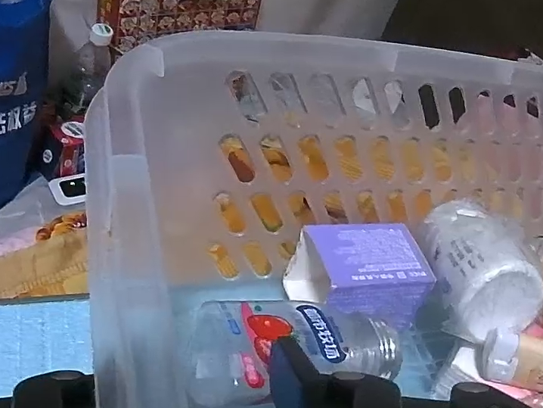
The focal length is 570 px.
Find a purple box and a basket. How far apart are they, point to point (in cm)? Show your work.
Purple box: at (375, 271), depth: about 22.8 cm
Basket: at (219, 141), depth: about 21.4 cm
Offset across the image: about 8.3 cm
Depth offset = 22.8 - 21.4 = 1.4 cm
Straight-line distance = sqrt(offset across the image^2 + depth offset^2) = sqrt(8.3^2 + 1.4^2) = 8.4 cm
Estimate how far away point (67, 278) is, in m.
0.591
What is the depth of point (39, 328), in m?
0.248
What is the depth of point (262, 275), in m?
0.258
